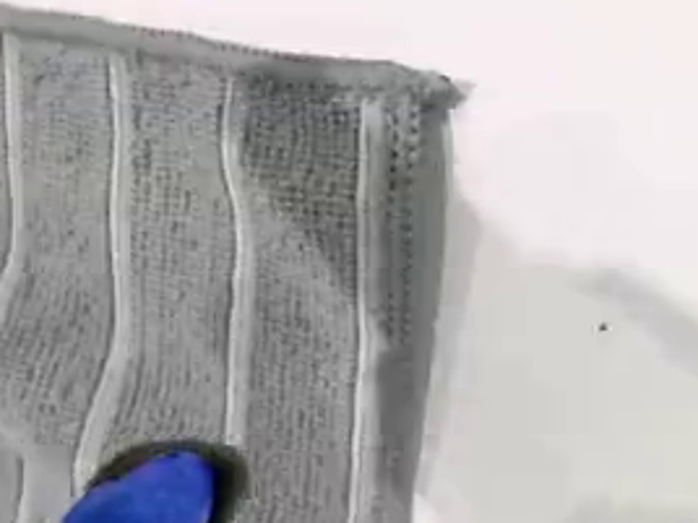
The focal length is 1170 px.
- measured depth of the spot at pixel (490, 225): 16.9 centimetres
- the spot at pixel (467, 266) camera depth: 17.1 centimetres
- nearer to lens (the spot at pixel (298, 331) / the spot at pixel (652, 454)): the spot at pixel (652, 454)
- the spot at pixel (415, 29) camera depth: 17.1 centimetres
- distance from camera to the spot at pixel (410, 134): 17.2 centimetres
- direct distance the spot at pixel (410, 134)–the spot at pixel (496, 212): 1.7 centimetres
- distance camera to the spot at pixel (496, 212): 16.8 centimetres
